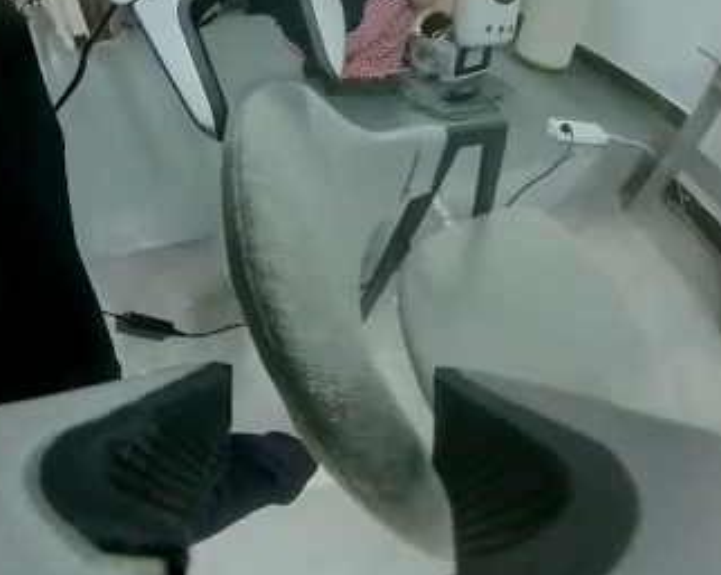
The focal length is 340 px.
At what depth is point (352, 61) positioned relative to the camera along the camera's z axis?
0.960 metres

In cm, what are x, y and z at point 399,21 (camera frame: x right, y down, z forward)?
(14.6, -83.1, 85.6)

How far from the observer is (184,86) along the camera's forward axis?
0.463 feet

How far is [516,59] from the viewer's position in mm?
1446

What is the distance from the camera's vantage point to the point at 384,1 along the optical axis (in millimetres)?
777

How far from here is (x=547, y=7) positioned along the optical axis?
3.856ft

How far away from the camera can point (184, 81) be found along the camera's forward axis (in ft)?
0.461

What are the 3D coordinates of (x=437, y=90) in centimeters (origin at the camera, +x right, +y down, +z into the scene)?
(32.0, -75.1, 115.8)

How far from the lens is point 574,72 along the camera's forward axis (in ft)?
4.719

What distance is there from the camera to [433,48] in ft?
3.720

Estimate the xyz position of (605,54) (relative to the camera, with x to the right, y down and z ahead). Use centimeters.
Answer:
(142.5, -119.5, 138.8)

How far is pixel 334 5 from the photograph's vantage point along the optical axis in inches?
5.92
